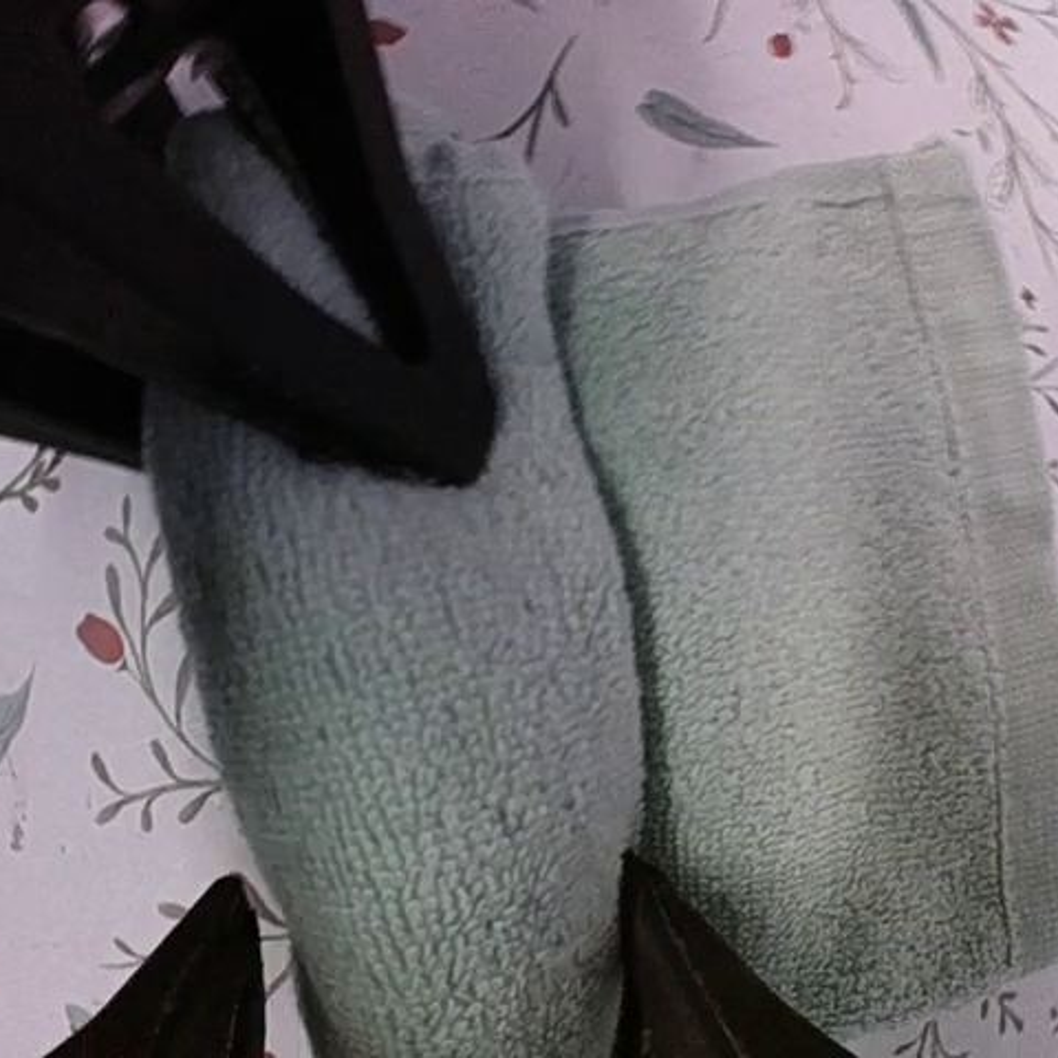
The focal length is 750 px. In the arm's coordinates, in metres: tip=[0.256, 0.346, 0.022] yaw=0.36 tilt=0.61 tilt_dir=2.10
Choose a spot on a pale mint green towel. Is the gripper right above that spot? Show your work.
Pale mint green towel: at (783, 556)
Spot straight below the gripper: (436, 907)
Error right in the image ~ 0.049 m
Error up in the image ~ 0.046 m
Image right, in the arm's axes = (cos(yaw), sin(yaw)) = (cos(0.36), sin(0.36)) = (0.936, 0.352)
Image up, in the arm's axes = (-sin(yaw), cos(yaw)) = (-0.352, 0.936)
Move = error right * image right + error up * image up = 0.049 * (0.936, 0.352) + 0.046 * (-0.352, 0.936) = (0.030, 0.060) m
Goal = tip + move = (0.256, 0.346) + (0.030, 0.060) = (0.286, 0.406) m
Length of the move = sqrt(0.030**2 + 0.060**2) = 0.067 m
Lined up (within 0.02 m)? 0.067 >= 0.02, so no
